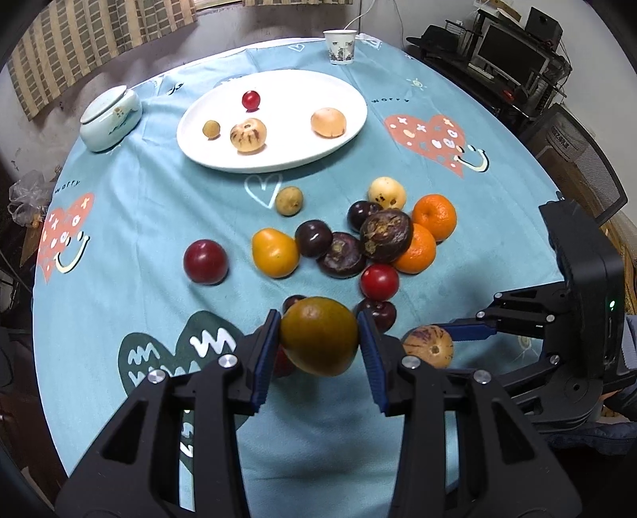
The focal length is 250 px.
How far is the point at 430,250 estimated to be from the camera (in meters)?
0.192

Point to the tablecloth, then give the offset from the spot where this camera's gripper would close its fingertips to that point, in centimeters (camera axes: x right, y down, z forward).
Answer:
(139, 207), offset (-21.1, -8.8, 9.9)

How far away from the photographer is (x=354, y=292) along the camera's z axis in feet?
0.667

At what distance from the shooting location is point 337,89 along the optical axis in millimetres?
313

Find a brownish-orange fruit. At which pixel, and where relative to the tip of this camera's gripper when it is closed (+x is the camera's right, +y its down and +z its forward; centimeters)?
[319, 336], offset (0.0, 0.1, -3.0)

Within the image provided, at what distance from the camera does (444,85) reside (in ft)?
1.287

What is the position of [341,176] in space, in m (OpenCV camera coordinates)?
(0.025, -0.084, 0.258)

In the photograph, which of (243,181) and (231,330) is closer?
(231,330)

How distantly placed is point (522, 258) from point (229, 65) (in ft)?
2.146

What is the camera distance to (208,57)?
1.455 ft

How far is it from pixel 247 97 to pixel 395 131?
0.716ft

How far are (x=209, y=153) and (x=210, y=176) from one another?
3.6 centimetres

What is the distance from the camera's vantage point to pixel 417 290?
20.5 centimetres

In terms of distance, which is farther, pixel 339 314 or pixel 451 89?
pixel 451 89

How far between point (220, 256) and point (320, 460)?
0.598 feet

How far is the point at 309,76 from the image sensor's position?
32.4 cm

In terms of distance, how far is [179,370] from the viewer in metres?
0.161

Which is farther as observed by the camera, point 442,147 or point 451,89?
point 451,89

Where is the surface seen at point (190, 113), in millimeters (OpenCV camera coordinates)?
(-184, -201, 276)
